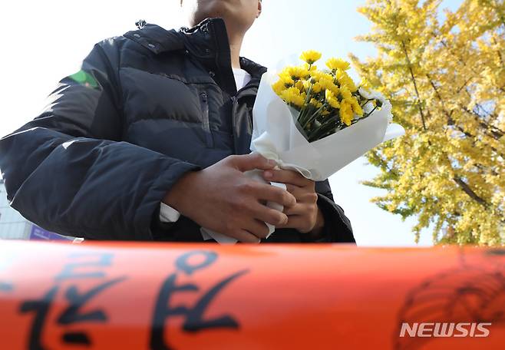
Q1. What's the distance from my viewpoint to the bouquet stem wrap? Round it. Answer in a sentence.
A1. The bouquet stem wrap lies at roughly 102 cm from the camera.

Q2. Where along the depth axis is the jacket pocket, counting from the camera? Round it. Answer in a sentence.
A2. The camera sees the jacket pocket at a depth of 117 cm.

Q3. Quick one: the flower bouquet at (316, 121) nearer the lens than the jacket hood? Reply YES or NO.
A3. YES.

Q4. How much farther than the surface at (369, 269) is the surface at (269, 201) from the camera? Round it. Answer in a sentence.
A4. With the surface at (369, 269) set to zero depth, the surface at (269, 201) sits at 32 cm.

Q5. Where along the depth axis is the surface at (49, 296), counting from the camera? Round it. Answer in a sentence.
A5. The camera depth at the surface at (49, 296) is 64 cm.

Q6. How much distance lies between the bouquet stem wrap at (305, 152) and the jacket pocket at (206, 119), point to point? Round it. Answer in a sentence.
A6. The 3D distance between the bouquet stem wrap at (305, 152) and the jacket pocket at (206, 119) comes to 23 cm.

Q7. What is the true 3D distance from the jacket hood at (193, 43) to the flower bouquet at (316, 121)? Round it. Answer in a sentence.
A7. Measured in 3D, the distance from the jacket hood at (193, 43) to the flower bouquet at (316, 121) is 34 cm.

